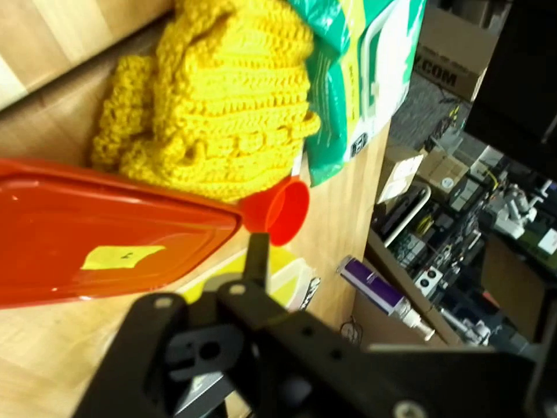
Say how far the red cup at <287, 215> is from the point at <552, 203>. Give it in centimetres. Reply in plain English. Measured point to point, the red cup at <287, 215> and the point at <552, 203> are 454.1cm apart.
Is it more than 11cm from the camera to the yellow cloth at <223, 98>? Yes
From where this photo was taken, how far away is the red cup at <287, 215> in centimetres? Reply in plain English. The camera is separated from the red cup at <287, 215> by 46.6cm.
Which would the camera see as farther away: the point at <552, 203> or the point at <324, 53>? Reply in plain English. When the point at <552, 203> and the point at <324, 53> are compared by camera distance, the farther is the point at <552, 203>.
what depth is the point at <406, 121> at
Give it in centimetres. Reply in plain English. The estimated depth of the point at <406, 121> from the camera is 291.4cm.
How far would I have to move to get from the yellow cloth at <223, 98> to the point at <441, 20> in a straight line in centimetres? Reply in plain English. The direct distance between the yellow cloth at <223, 98> and the point at <441, 20> works out to 169.3cm.
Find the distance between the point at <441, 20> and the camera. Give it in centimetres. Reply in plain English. In this image, the depth of the point at <441, 20> is roughly 165.9cm.
